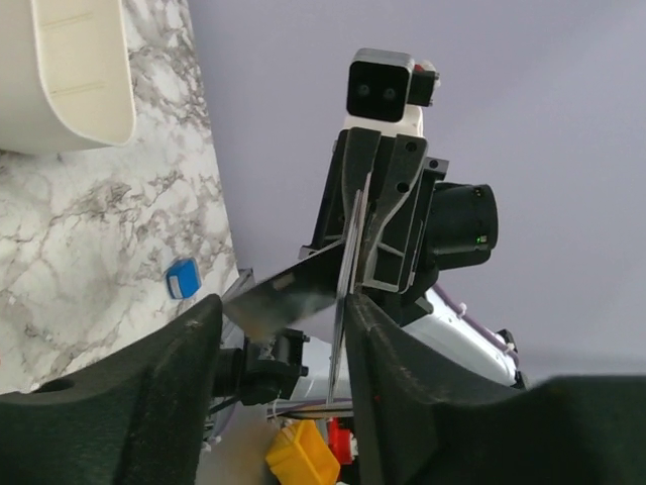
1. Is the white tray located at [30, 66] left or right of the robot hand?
left
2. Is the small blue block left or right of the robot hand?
left
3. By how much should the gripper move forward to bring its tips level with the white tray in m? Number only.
0.161
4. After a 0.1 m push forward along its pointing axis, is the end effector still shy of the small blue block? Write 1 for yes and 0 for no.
1
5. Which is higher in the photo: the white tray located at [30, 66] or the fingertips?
the white tray located at [30, 66]
